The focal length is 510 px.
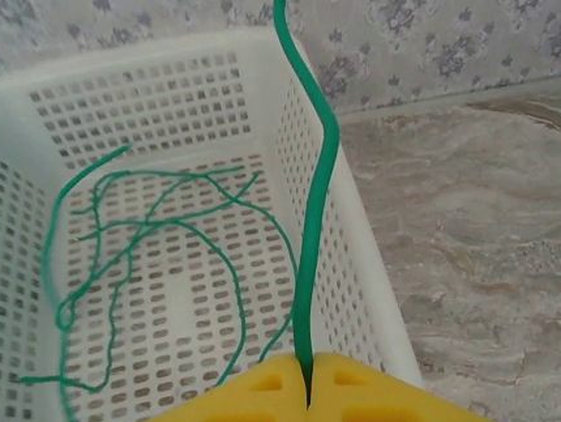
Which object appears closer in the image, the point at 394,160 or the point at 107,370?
the point at 107,370

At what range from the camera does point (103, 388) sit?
1.175 feet

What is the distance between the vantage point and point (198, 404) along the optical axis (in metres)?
0.075

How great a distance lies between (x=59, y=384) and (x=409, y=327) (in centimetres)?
24.8

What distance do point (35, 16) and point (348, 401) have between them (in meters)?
0.385

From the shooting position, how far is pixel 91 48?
0.397 m

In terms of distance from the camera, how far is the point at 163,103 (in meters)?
0.422

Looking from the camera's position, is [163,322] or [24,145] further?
[24,145]

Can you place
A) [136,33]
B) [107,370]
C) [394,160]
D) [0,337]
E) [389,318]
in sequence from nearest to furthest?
[389,318]
[0,337]
[107,370]
[136,33]
[394,160]

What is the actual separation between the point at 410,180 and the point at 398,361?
0.215 meters

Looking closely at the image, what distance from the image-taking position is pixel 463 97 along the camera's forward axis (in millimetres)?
488

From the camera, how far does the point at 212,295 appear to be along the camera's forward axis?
0.388 meters

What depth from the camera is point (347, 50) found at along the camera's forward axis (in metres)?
0.439

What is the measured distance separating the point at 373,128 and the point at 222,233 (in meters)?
0.173

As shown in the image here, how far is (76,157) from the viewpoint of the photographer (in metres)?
0.442

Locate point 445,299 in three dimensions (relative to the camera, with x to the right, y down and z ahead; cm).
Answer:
(12.4, 6.6, 37.9)

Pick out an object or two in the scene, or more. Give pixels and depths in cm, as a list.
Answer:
- white basket [118, 58]: 39.2 cm
- table [535, 241]: 39.8 cm

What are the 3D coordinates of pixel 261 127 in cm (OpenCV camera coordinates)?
(-1.6, -7.4, 44.7)
